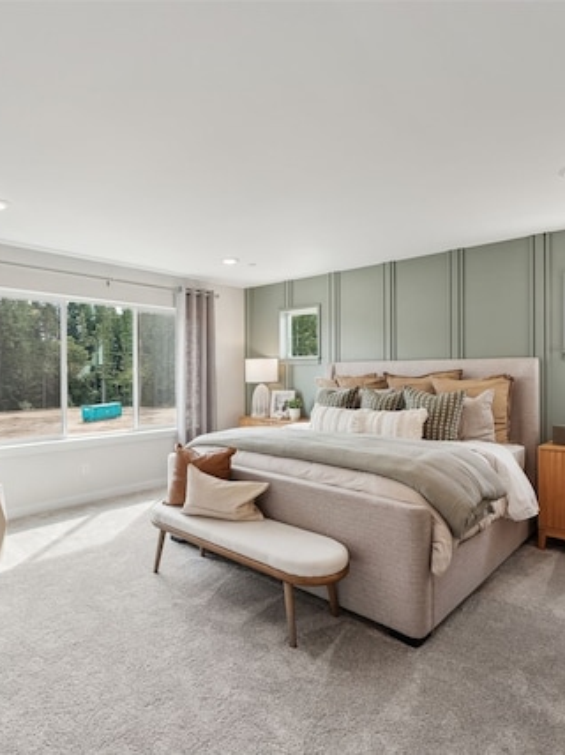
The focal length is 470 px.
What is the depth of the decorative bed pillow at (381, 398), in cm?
391.4
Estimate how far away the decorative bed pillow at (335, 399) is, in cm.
422.3
